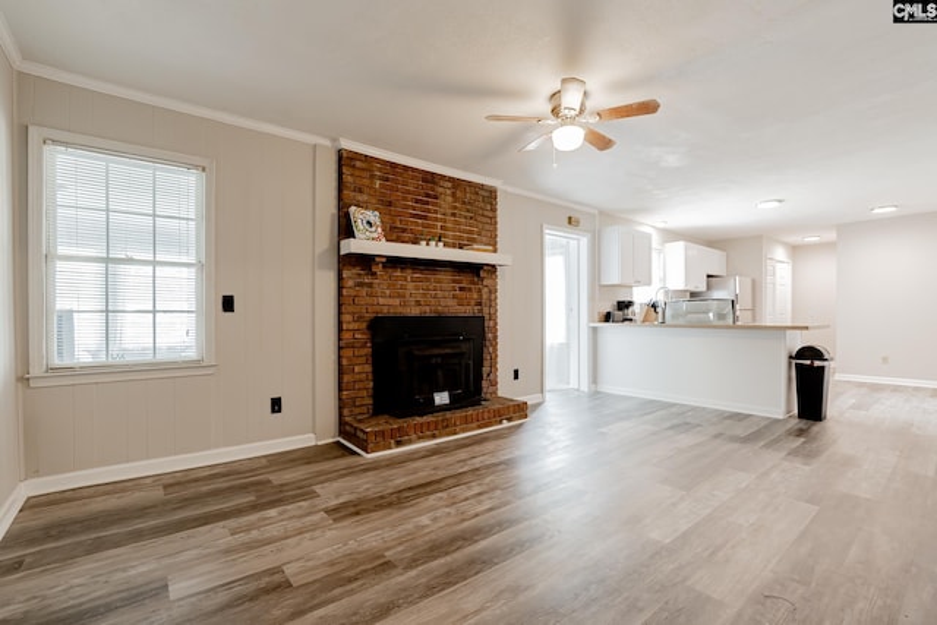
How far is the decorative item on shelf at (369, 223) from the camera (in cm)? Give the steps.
Edges: (349, 207), (385, 240)
Physical span ≈ 40.8 cm
Span in the image = √((385 − 349)² + (240 − 207)²) = 49 px
Focal length ≈ 440 px
Distance from the camera = focal length × physical span ÷ span in the image = 440 × 40.8 ÷ 49 = 366.4 cm
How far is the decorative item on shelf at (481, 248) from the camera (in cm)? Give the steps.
Edges: (463, 247), (495, 250)
Physical span ≈ 32.4 cm
Span in the image = √((495 − 463)² + (250 − 247)²) = 32 px
Distance from the camera = focal length × physical span ÷ span in the image = 440 × 32.4 ÷ 32 = 445.5 cm
